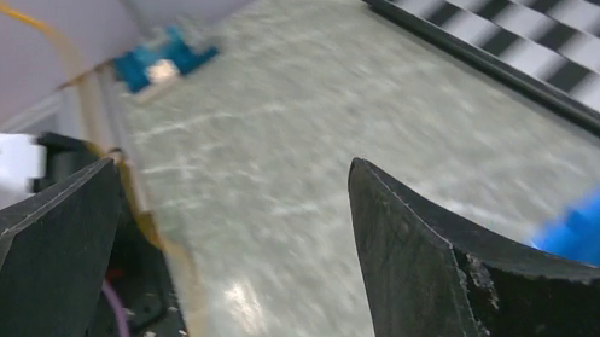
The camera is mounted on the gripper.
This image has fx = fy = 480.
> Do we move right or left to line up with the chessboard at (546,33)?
My answer: right.
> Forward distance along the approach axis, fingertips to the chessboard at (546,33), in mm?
279 mm from the fingertips.
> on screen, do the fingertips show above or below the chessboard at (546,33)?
The fingertips appear below the chessboard at (546,33) in the photo.
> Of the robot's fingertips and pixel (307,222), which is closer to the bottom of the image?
Pixel (307,222) is nearer the bottom of the image than the robot's fingertips.
